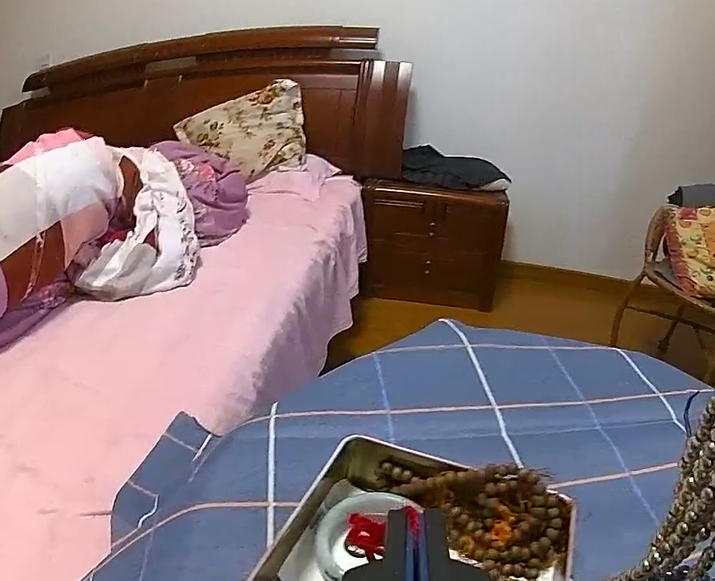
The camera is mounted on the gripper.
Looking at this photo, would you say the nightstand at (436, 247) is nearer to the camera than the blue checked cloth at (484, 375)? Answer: no
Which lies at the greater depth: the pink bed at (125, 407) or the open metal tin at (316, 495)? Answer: the pink bed
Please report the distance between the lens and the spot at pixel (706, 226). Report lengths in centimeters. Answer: 131.0 cm
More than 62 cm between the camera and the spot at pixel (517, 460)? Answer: no
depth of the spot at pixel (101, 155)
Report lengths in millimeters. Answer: 945 mm
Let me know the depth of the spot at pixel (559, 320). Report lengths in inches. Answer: 73.6 in
